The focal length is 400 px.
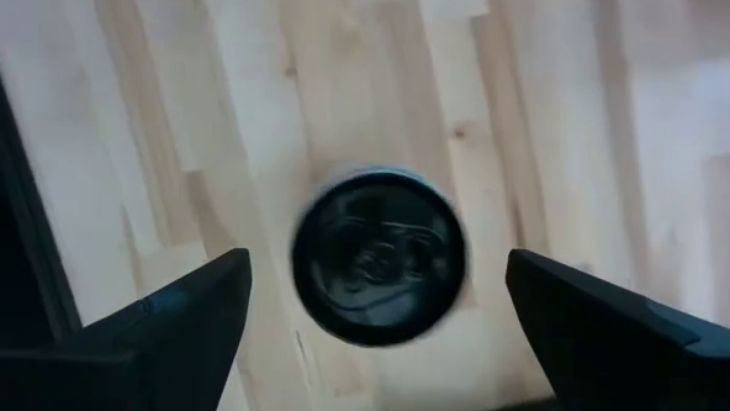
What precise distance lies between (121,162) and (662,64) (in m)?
0.373

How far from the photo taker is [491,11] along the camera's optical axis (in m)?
0.264

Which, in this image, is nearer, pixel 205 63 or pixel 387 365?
pixel 205 63

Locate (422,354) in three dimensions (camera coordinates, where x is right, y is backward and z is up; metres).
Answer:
(0.042, -0.296, -0.109)

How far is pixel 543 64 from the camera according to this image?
0.889 ft

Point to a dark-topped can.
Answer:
(379, 257)

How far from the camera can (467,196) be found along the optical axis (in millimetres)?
281

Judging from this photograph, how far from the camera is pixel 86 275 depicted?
0.274 m

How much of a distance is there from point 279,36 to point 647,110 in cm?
25.6

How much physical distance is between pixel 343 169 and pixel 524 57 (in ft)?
0.468

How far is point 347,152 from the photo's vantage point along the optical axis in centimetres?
27.2

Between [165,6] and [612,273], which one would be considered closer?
[165,6]

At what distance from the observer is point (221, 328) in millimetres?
85

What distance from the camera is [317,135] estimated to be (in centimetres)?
26.9

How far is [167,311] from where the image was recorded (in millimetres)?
68

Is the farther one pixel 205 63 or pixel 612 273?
pixel 612 273

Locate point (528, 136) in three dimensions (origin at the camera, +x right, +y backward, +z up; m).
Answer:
(0.112, -0.278, 0.047)

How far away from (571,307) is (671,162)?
27.2cm
